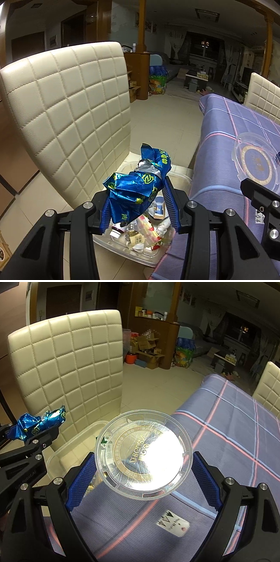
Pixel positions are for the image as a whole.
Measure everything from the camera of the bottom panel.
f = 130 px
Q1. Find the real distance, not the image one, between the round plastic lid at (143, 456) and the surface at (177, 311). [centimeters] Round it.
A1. It comes to 422 centimeters.

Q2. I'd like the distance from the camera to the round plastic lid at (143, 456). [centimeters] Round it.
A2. Somewhere near 12 centimeters.

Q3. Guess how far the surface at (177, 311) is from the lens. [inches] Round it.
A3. It's roughly 106 inches from the lens.

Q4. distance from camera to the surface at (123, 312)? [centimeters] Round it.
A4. Around 188 centimeters.

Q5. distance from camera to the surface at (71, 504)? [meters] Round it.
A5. 0.06 meters or so.

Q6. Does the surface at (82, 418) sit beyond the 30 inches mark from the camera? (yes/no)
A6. No

